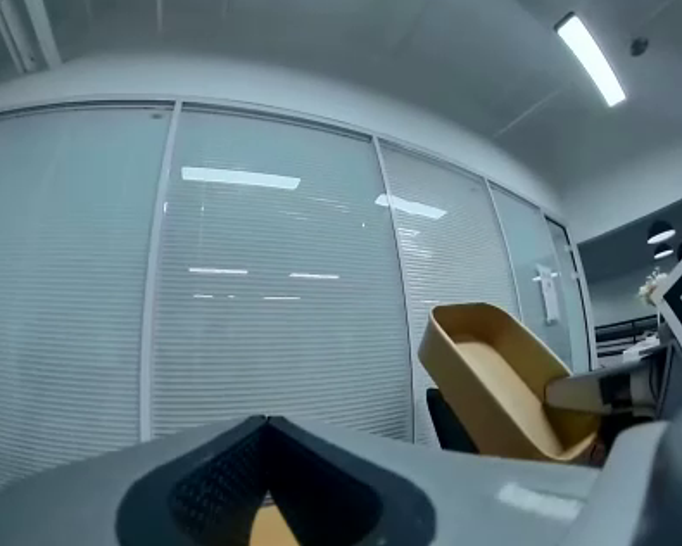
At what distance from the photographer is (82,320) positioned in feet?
1.836

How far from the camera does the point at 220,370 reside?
0.747 m

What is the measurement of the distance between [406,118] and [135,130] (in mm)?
1630

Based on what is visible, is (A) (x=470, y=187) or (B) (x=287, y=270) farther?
(A) (x=470, y=187)

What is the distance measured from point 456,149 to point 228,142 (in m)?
1.634

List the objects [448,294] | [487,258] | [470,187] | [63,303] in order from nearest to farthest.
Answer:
1. [63,303]
2. [448,294]
3. [487,258]
4. [470,187]

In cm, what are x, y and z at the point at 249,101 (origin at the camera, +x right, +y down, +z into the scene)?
(-40.8, -87.9, 113.4)

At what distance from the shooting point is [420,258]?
132.7cm

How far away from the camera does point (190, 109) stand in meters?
0.980

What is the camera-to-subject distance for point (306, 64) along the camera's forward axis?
1432 millimetres

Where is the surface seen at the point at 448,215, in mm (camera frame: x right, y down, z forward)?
(635, -337, 1563)

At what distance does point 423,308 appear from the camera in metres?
1.243

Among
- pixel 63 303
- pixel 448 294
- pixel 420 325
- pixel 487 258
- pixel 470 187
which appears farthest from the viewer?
pixel 470 187

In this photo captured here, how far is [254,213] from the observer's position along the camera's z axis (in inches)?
38.24

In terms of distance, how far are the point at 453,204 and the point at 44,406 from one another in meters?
2.182

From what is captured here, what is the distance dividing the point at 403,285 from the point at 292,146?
2.704ft

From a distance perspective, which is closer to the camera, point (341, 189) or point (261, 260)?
point (261, 260)

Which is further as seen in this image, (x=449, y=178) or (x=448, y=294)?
(x=449, y=178)

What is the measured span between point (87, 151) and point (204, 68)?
0.784m

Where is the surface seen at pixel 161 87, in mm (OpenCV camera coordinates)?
(-805, -952, 933)

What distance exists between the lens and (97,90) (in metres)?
0.766

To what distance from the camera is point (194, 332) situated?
2.424ft

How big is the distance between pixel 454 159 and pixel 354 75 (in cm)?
88.6
